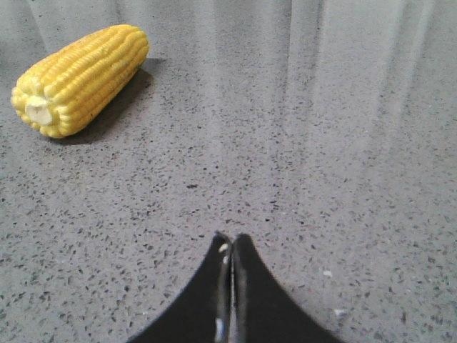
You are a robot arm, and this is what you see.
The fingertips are 4 centimetres off the countertop.
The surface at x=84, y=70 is 4 centimetres above the countertop.
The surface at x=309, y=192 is 0 centimetres above the countertop.
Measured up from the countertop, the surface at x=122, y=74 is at 2 centimetres.
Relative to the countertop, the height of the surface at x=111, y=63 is 3 centimetres.
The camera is 13 centimetres above the countertop.
